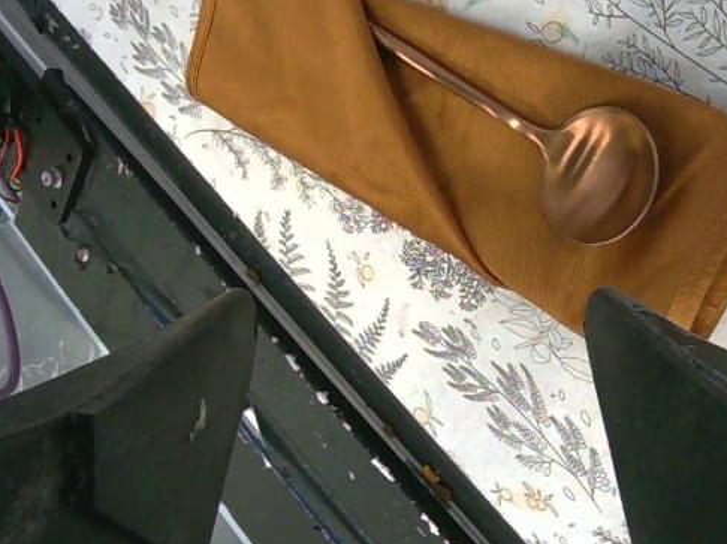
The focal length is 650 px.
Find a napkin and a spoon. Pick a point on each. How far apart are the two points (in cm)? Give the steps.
Napkin: at (292, 72), depth ≈ 29.2 cm
Spoon: at (600, 153), depth ≈ 22.7 cm
Difference across the image ≈ 12.9 cm
Depth difference = 29.2 - 22.7 = 6.5 cm
Total distance = √(difference across the image² + depth difference²) = √(12.9² + 6.5²) = 14.4 cm
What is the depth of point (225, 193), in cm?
35.6
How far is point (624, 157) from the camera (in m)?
0.219
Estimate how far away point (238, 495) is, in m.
0.384
